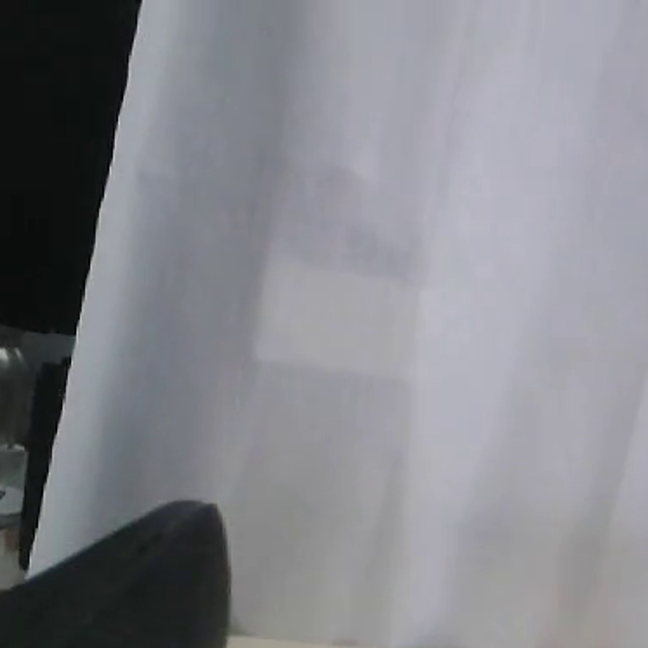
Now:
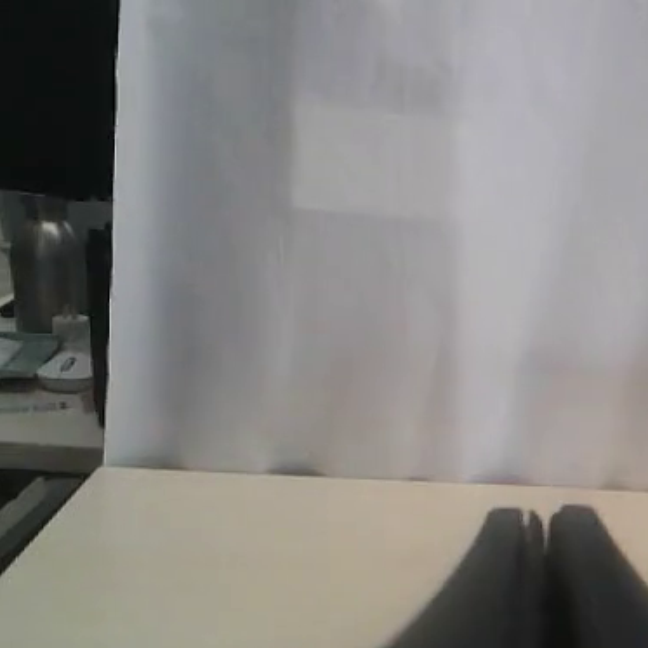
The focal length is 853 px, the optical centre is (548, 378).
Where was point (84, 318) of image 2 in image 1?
[21, 449]
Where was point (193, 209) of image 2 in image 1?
[154, 354]
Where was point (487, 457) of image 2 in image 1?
[420, 621]
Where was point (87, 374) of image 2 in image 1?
[16, 510]
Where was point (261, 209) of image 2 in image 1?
[222, 359]
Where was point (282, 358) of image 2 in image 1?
[221, 506]
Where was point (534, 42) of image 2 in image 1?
[500, 228]
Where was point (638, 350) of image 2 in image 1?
[580, 520]
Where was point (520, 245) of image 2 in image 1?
[472, 411]
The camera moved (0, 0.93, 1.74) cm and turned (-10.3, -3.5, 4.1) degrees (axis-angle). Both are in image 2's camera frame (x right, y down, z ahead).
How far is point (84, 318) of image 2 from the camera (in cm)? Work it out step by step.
In image 1: (21, 449)
Lens distortion: too large to triangulate
Depth by eye ≈ 101.2 cm
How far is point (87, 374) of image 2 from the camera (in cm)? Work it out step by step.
In image 1: (16, 510)
Lens distortion: too large to triangulate
Depth by eye ≈ 86.3 cm
